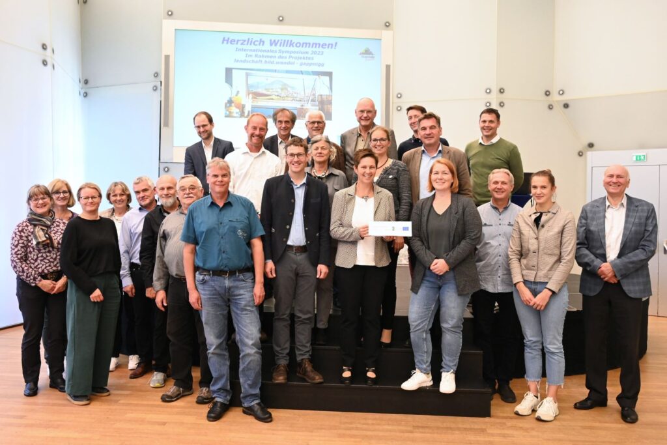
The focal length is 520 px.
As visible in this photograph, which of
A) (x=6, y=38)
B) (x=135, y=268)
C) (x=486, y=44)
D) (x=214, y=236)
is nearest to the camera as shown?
(x=214, y=236)

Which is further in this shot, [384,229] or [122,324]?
[122,324]

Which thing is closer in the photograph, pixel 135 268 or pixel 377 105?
pixel 135 268

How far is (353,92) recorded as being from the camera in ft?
24.0

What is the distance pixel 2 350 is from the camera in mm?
5078

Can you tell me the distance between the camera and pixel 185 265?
3.42 meters

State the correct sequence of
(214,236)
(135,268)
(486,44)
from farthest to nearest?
(486,44)
(135,268)
(214,236)

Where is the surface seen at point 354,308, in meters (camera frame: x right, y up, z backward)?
(0.14, -0.59, -3.54)

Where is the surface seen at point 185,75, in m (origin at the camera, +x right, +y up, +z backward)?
(-2.05, 2.03, -7.15)

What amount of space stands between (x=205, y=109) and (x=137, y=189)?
314 cm

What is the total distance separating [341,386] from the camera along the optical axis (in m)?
3.59

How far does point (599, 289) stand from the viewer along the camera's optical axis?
3.61m

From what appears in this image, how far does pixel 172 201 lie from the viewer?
4.09m

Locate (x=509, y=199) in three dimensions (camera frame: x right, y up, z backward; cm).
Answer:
(128, 17, -377)

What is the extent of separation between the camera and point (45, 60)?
6.39 m

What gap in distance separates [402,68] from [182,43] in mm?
3071

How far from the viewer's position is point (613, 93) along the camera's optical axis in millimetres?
7074

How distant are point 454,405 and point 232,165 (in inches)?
96.0

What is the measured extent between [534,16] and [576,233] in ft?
15.7

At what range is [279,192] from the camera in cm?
355

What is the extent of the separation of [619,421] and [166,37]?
679 centimetres

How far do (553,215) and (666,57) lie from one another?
489 cm

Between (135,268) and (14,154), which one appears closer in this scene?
(135,268)
